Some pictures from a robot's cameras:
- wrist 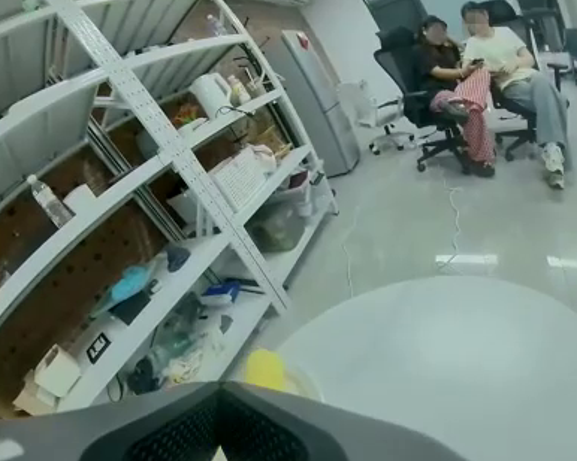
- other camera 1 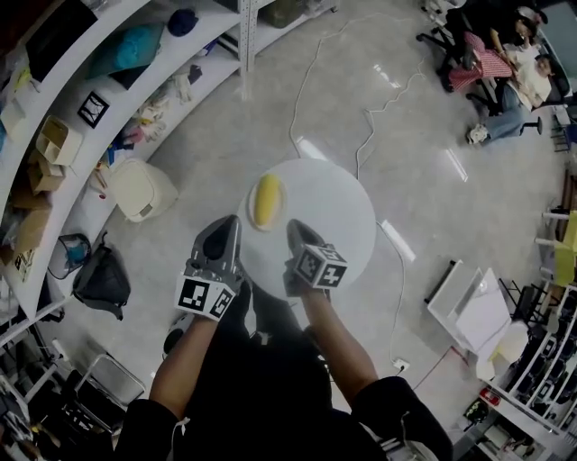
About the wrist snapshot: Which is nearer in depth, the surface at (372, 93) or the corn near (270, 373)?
The corn near (270, 373).
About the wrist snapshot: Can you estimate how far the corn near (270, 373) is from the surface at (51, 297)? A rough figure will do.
127 centimetres.
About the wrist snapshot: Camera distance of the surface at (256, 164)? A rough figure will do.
117 centimetres.
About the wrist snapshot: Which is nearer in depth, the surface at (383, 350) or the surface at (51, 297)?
The surface at (383, 350).
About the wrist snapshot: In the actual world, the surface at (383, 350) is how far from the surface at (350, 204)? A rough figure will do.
167 centimetres.
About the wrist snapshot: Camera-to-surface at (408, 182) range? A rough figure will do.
175 centimetres.
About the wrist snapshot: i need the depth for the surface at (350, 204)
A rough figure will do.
184 centimetres.
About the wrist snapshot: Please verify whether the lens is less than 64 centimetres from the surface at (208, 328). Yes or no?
No.
